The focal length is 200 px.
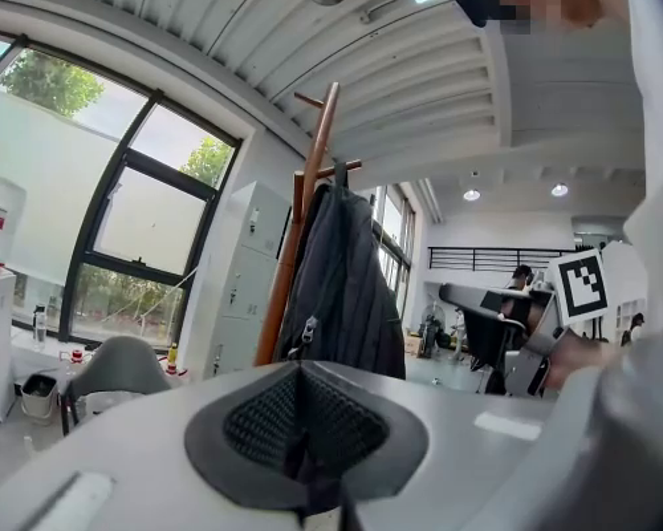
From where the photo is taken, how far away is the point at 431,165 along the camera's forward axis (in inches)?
75.17

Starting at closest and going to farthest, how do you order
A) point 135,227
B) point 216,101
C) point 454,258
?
point 135,227, point 216,101, point 454,258

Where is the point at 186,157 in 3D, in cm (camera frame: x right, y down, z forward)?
(-128.2, -99.7, 139.1)

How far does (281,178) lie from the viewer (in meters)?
1.975

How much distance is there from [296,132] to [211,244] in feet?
4.929

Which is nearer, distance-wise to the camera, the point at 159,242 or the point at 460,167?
the point at 159,242

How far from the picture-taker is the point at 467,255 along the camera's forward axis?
21.239 ft

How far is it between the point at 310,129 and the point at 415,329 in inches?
249.75

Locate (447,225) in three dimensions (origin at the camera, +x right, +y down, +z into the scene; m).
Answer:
(4.277, -1.463, 6.923)

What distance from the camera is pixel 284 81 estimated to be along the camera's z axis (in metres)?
1.385

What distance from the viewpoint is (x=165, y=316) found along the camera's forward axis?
134.5 cm

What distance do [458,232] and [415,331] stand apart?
3.728 metres

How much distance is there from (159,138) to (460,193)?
26.625 ft

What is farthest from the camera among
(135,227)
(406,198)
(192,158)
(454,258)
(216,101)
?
(454,258)

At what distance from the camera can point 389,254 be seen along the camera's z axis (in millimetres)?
4995

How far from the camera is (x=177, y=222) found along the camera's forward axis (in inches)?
54.36

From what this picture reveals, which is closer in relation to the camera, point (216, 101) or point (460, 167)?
point (216, 101)

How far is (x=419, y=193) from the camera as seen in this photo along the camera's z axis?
5806 mm

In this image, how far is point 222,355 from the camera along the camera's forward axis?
1.059m

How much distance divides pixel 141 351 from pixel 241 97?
6.768 feet

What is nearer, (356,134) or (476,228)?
(356,134)

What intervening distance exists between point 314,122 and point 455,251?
6709 mm

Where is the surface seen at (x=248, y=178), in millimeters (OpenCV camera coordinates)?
(-749, -813, 1659)
